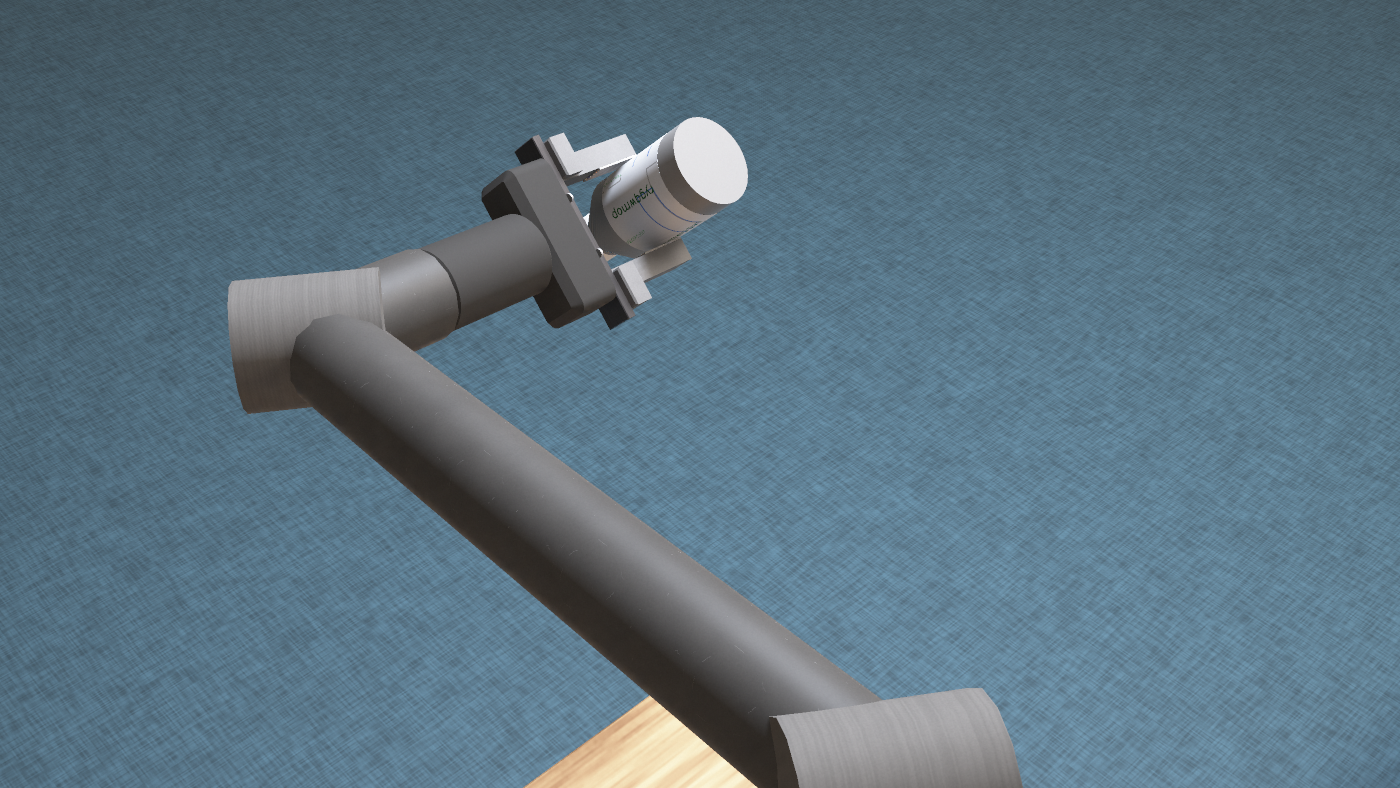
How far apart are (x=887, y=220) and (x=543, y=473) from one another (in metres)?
2.056

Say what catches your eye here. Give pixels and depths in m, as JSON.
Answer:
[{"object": "bottle", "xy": [667, 189], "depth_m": 0.841}]

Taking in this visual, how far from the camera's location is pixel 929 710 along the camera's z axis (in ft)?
1.568

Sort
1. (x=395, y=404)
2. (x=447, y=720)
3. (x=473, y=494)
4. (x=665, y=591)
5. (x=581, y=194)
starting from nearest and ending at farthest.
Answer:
1. (x=665, y=591)
2. (x=473, y=494)
3. (x=395, y=404)
4. (x=447, y=720)
5. (x=581, y=194)

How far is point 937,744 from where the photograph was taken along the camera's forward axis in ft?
1.529

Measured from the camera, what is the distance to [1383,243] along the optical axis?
2562 millimetres

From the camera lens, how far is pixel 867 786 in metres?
0.457

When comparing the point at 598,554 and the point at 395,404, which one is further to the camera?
the point at 395,404

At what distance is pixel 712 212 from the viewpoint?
0.853 m

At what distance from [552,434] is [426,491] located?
5.074 feet

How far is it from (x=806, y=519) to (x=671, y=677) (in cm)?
153.5

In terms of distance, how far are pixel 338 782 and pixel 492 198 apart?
1090 mm

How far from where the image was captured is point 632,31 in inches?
121.44

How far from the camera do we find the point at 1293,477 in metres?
2.126

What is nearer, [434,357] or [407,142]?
[434,357]

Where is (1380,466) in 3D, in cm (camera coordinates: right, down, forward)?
(95.2, 10.1, 214.6)

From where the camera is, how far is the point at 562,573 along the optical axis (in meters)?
0.562

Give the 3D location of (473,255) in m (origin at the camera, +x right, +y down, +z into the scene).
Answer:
(-0.114, -0.070, 0.770)
